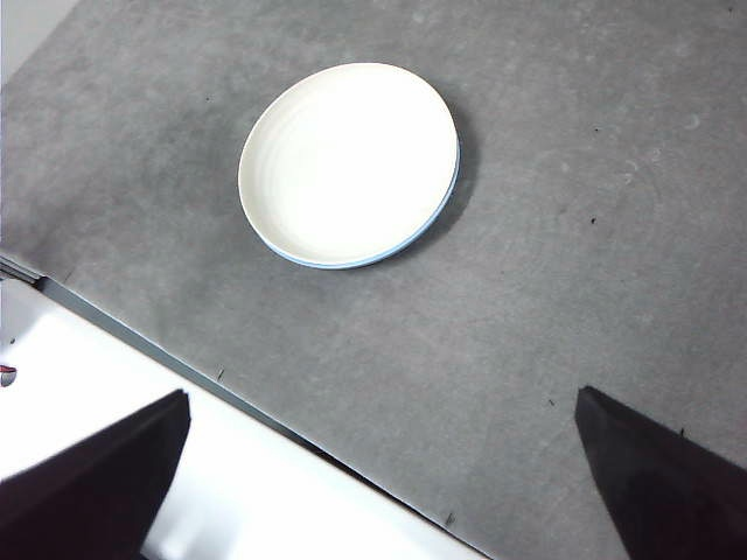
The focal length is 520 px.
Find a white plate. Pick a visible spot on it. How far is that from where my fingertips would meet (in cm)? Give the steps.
Where the fingertips would meet: pixel (387, 404), depth ≈ 12.3 cm
White plate: pixel (348, 166), depth ≈ 49.1 cm
Ahead = object depth - fingertip depth = 49.1 - 12.3 = 36.8 cm
Right of the fingertips ≈ -3.3 cm
Down from the fingertips ≈ -13.4 cm
Total distance = √(ahead² + right² + down²) = √(36.8² + (-3.3)² + (-13.4)²) = 39.3 cm
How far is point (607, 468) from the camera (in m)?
0.107
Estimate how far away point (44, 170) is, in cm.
61.3
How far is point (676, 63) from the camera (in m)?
0.455
